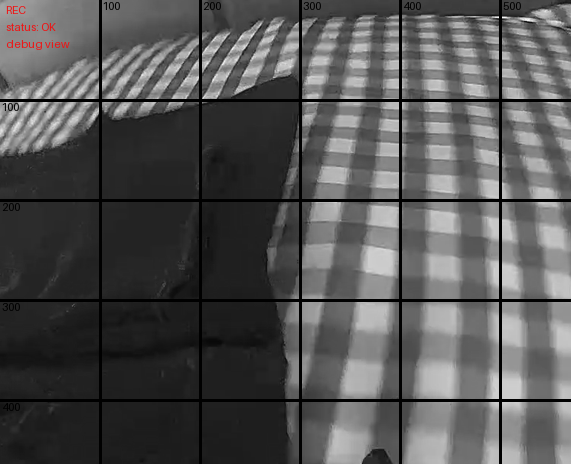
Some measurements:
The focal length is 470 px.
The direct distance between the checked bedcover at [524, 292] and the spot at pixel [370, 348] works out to 0.076 metres.
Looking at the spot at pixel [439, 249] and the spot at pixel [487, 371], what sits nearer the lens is the spot at pixel [487, 371].
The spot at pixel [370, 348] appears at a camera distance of 0.184 metres.
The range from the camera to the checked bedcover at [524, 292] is 0.190 metres.
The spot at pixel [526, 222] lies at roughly 0.218 metres from the camera.
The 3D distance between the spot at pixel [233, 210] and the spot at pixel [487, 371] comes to 0.147 metres.
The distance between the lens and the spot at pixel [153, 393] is 0.178 metres.
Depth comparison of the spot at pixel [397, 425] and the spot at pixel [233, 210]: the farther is the spot at pixel [233, 210].
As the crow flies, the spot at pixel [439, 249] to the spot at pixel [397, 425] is 0.089 metres.
